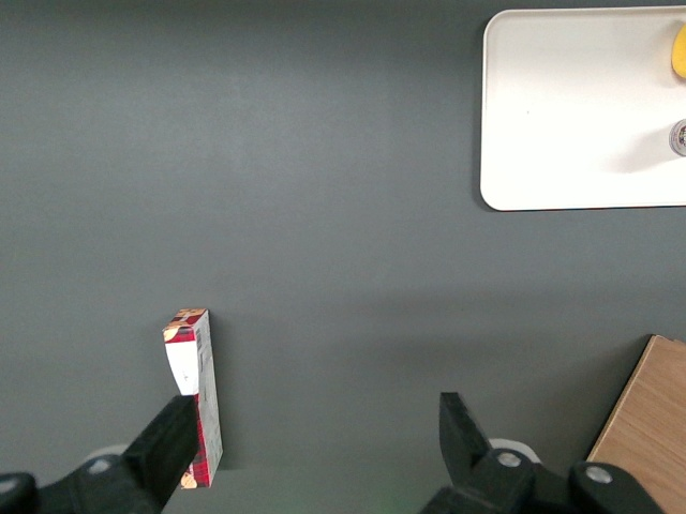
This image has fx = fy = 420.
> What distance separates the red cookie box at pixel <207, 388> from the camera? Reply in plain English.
From the lens, the red cookie box at pixel <207, 388> is about 58.8 centimeters away.
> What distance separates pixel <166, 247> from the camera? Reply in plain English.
From the lens, pixel <166, 247> is about 59.3 centimeters away.
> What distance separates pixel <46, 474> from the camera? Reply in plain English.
From the lens, pixel <46, 474> is about 64.8 centimeters away.
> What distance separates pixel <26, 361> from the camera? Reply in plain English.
From the lens, pixel <26, 361> is about 61.6 centimeters away.
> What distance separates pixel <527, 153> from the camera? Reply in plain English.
From the lens, pixel <527, 153> is about 58.7 centimeters away.
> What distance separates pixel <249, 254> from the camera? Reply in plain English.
From the lens, pixel <249, 254> is about 59.8 centimeters away.
